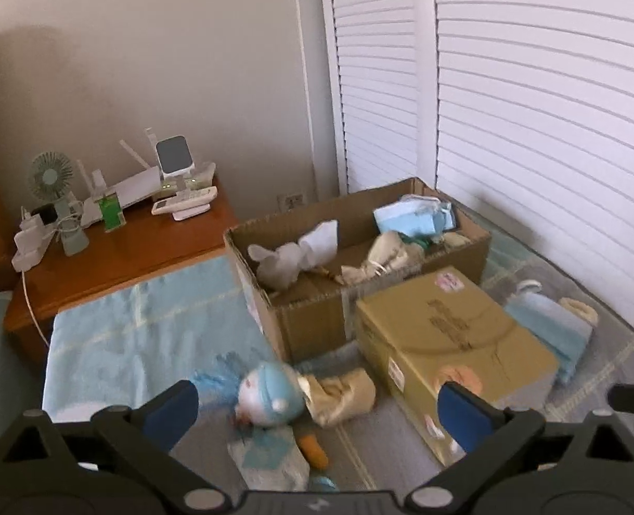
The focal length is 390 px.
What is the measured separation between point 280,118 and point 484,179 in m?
0.62

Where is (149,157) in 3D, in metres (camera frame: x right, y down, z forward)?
(-0.407, -0.252, 0.866)

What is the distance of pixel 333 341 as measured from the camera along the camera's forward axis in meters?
0.32

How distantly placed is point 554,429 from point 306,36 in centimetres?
99.1

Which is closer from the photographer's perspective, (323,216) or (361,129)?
(323,216)

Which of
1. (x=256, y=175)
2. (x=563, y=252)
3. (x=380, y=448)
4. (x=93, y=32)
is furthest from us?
(x=256, y=175)

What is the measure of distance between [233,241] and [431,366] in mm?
231

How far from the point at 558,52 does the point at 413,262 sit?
0.28 meters

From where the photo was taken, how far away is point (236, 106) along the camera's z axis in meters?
0.90

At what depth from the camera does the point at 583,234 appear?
355mm

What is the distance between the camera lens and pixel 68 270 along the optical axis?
61.2 cm

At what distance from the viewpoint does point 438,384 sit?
0.712 ft

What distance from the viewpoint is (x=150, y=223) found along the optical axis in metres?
0.71

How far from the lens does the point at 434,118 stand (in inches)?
21.51

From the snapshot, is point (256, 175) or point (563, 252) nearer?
point (563, 252)

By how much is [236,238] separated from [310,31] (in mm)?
727

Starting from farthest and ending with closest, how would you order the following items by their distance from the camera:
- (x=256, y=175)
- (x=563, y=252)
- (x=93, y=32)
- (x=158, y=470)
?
(x=256, y=175)
(x=93, y=32)
(x=563, y=252)
(x=158, y=470)

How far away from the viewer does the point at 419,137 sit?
1.940 feet

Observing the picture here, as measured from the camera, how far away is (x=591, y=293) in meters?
0.36

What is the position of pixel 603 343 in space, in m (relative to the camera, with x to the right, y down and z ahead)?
(0.270, 0.074, 0.285)

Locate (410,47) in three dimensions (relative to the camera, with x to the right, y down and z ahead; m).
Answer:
(0.158, -0.365, 0.585)

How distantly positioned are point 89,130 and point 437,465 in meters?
0.94

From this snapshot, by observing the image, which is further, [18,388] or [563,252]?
[18,388]
